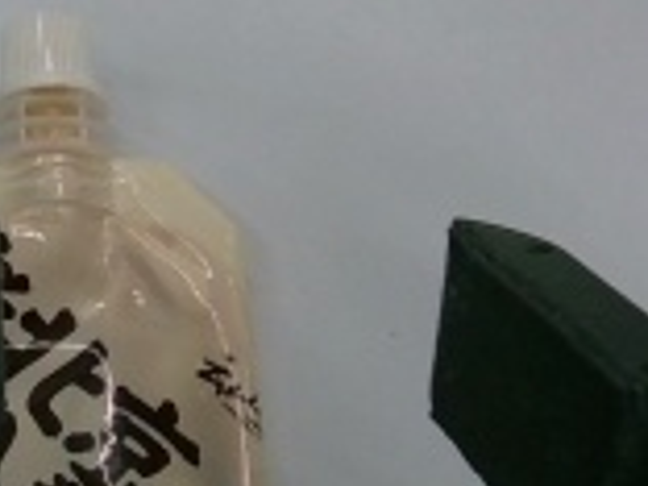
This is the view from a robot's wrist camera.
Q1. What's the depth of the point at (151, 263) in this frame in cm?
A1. roughly 16.2 cm

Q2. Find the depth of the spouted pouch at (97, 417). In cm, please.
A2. roughly 14.6 cm

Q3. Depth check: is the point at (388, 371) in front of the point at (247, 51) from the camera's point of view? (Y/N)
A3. Y

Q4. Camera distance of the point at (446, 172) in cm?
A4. roughly 19.3 cm

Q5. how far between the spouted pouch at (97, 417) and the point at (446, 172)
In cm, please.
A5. roughly 8.9 cm

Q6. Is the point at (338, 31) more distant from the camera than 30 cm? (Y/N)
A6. N

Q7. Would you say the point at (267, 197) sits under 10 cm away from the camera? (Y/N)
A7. N

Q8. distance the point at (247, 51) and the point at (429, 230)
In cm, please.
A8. roughly 5.6 cm

